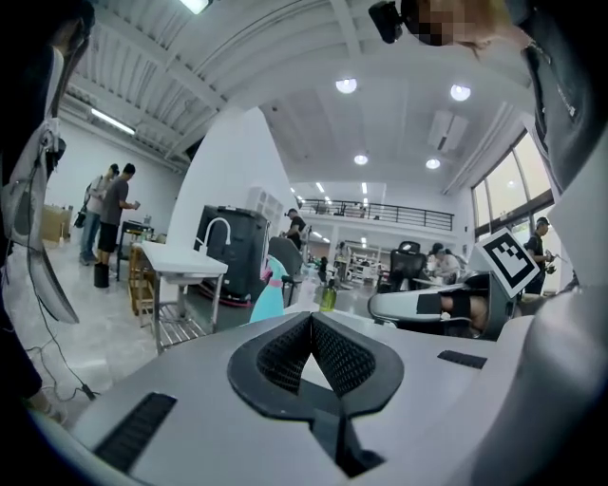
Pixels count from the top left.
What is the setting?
It is a large, bright indoor workspace with white walls and a high ceiling.
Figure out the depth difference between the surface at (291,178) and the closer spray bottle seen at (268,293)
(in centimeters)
727 cm
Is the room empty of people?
No, several people are there.
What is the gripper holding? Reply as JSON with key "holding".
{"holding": null}
